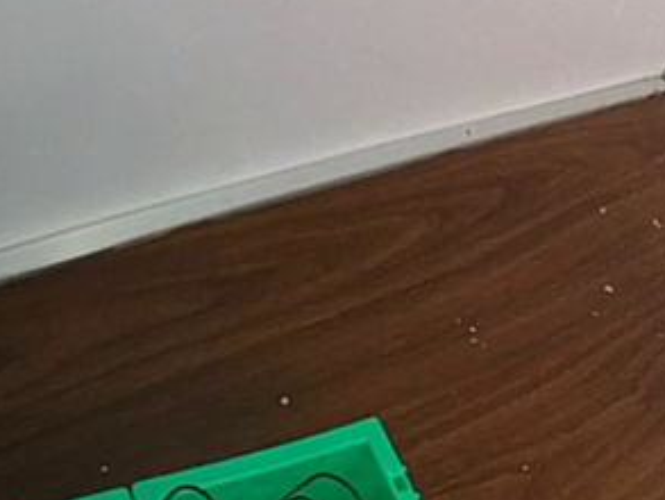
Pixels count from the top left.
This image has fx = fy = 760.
camera-to-point at (x=477, y=221) distance ... 57 centimeters
depth diff the point at (x=636, y=207) - the point at (x=119, y=126) ... 20 centimeters
closer one (the point at (x=641, y=469), the point at (x=264, y=178)) ... The point at (x=641, y=469)
